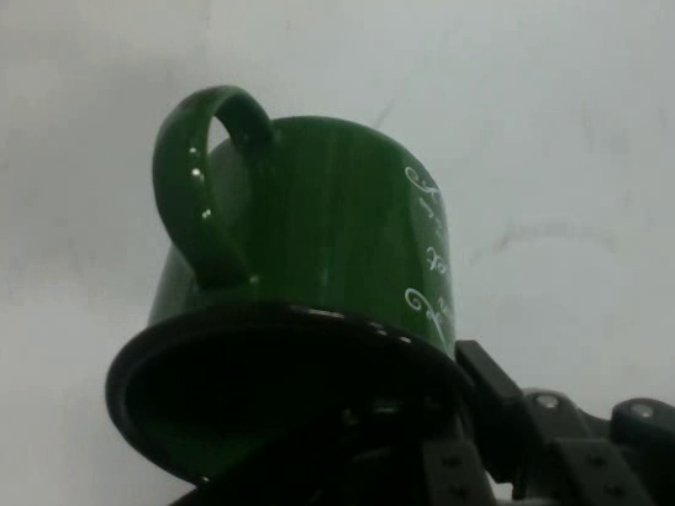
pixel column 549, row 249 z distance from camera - 35.1 centimetres
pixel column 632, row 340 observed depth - 35.0 centimetres
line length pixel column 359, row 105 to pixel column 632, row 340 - 16.7 centimetres
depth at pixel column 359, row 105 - 35.4 centimetres
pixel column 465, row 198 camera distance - 35.2 centimetres
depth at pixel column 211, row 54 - 35.6 centimetres
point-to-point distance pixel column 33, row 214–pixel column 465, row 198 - 20.7 centimetres
